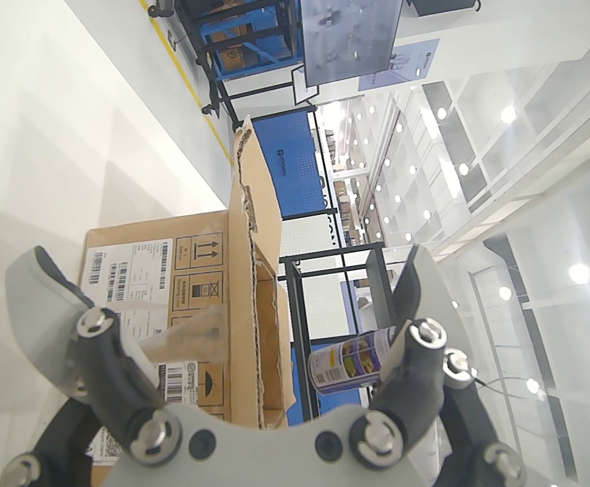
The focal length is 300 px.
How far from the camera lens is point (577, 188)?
4070mm

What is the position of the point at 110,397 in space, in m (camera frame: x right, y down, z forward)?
(-0.042, 0.035, 0.063)

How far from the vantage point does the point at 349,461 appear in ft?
0.192

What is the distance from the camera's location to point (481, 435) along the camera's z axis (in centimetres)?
7.3

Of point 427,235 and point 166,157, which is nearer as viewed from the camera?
point 166,157

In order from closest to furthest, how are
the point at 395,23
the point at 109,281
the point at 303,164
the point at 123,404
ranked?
1. the point at 123,404
2. the point at 109,281
3. the point at 395,23
4. the point at 303,164

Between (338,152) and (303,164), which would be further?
(338,152)

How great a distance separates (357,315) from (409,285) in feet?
10.646

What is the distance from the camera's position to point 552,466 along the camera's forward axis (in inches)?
177.46

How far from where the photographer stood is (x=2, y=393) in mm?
178

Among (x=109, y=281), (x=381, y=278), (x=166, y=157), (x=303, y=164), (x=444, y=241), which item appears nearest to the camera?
(x=109, y=281)

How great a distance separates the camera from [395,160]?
18.320 feet

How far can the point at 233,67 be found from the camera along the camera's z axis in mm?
3059

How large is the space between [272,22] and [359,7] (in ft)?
2.440

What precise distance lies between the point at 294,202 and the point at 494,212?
10.389ft

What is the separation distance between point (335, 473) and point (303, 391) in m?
1.099

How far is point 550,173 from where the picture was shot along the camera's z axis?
4.018m

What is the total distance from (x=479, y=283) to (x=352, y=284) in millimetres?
3314

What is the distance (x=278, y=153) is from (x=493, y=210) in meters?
3.317

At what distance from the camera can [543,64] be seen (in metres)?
3.740

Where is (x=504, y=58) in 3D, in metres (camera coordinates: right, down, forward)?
(2.369, -2.078, 3.332)

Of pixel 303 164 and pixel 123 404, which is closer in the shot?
pixel 123 404

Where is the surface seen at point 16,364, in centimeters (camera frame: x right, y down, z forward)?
(-20.2, 8.9, 19.0)
